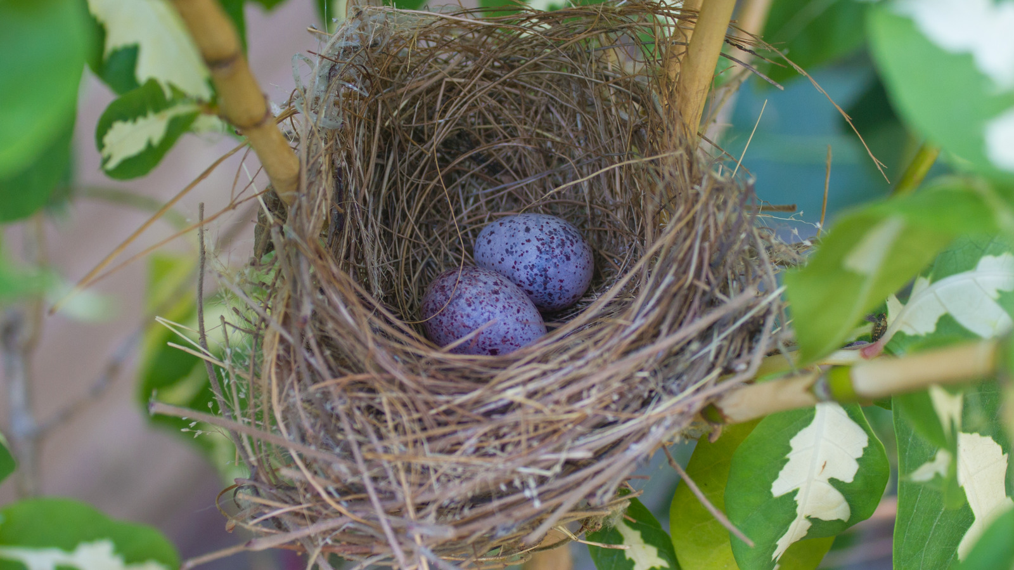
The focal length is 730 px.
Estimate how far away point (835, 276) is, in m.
0.083
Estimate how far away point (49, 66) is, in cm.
6.1
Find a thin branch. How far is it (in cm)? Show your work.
Position in the image: (205, 338)
Edges: (199, 204), (246, 463)
Apparent span = √((246 − 199)² + (463 − 204)²) = 263 px
Physical span ≈ 4.4 cm
Distance = focal length × physical span ÷ apparent span = 730 × 4.4 ÷ 263 = 12.2 cm
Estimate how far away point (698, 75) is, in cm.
12.3
